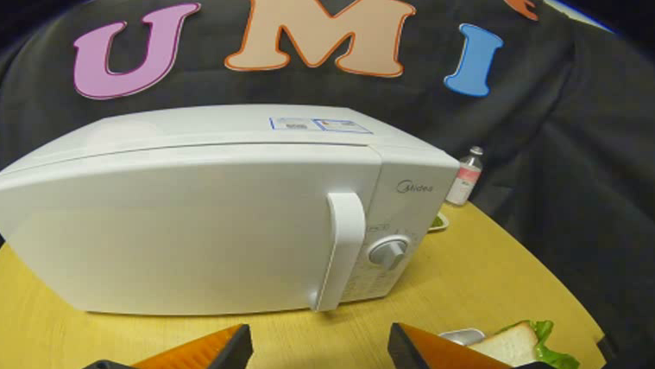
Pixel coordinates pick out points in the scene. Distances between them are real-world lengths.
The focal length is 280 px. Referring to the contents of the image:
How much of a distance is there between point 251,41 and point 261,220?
0.43 m

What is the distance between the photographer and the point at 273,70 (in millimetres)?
492

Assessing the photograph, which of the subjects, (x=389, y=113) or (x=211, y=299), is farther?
(x=389, y=113)

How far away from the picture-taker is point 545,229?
64.6 centimetres

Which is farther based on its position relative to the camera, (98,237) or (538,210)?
(538,210)

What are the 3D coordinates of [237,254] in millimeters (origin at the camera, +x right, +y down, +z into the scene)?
(-75, 64, 213)

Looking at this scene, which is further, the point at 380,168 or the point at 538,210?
the point at 538,210

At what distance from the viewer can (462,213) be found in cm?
59.5

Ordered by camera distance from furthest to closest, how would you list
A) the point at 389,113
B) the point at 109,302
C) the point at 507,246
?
the point at 389,113 → the point at 507,246 → the point at 109,302

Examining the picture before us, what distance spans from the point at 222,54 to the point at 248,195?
1.401 ft

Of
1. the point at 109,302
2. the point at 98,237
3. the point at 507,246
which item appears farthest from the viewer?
the point at 507,246

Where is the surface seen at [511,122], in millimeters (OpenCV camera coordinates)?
(434, -191, 542)

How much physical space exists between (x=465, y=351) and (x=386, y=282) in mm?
200

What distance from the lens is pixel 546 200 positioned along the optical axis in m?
0.62

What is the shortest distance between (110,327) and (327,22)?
64.6 centimetres

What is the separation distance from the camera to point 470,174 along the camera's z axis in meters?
0.56

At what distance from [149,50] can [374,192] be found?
1.789 feet

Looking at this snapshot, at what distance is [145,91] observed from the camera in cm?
45.0

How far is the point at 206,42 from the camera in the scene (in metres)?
0.43

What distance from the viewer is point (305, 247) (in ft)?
0.73

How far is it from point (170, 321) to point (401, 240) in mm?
273

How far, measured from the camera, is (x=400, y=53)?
0.52 meters

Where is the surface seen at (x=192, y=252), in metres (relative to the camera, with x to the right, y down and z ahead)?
(-0.111, 0.059, 0.199)
